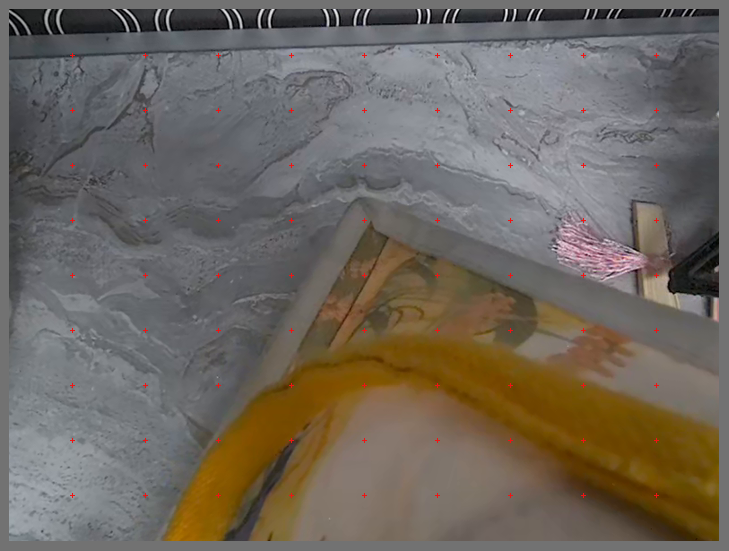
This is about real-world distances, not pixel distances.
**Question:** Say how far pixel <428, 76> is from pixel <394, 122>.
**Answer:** Roughly 5.3 centimeters in a straight line.

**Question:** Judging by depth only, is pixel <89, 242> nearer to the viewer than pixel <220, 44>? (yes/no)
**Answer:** yes

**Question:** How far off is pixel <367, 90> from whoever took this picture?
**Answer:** Roughly 48.8 centimeters.

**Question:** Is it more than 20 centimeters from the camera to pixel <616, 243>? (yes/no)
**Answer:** yes

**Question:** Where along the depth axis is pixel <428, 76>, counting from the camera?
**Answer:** 49.8 centimeters from the camera.

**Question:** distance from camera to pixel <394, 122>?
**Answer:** 47.8 centimeters or so.

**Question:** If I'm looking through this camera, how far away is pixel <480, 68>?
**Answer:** Approximately 50.6 centimeters.

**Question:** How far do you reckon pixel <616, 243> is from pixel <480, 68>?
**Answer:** It comes to 17.7 centimeters.

